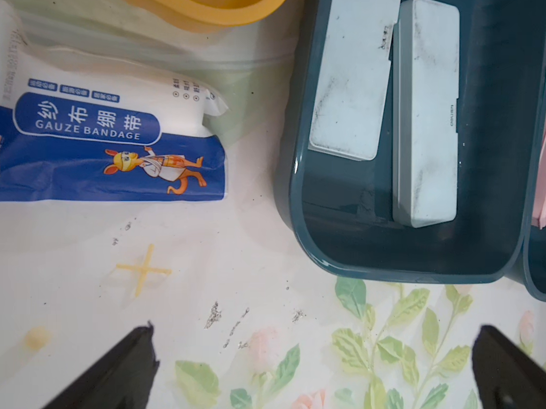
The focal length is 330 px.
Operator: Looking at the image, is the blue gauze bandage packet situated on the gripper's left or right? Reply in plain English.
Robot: The answer is left.
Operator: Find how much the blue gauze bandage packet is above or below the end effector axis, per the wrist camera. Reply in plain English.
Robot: Around 2.9cm up, I think.
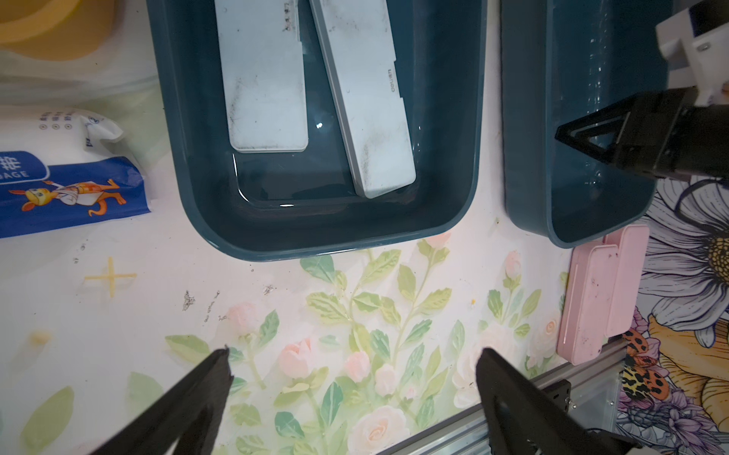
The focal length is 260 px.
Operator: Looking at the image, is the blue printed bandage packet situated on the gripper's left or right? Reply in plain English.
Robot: The answer is left.
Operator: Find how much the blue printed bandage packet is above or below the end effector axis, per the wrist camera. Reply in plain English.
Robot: Around 3.0cm up, I think.
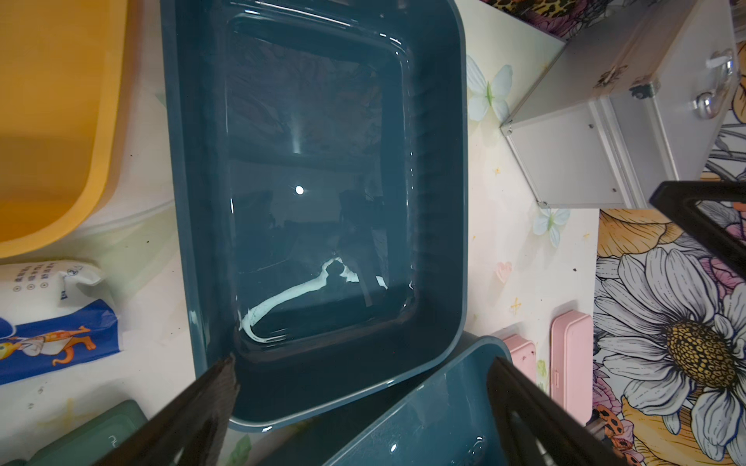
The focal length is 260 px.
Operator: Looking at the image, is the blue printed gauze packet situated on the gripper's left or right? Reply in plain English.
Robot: The answer is left.
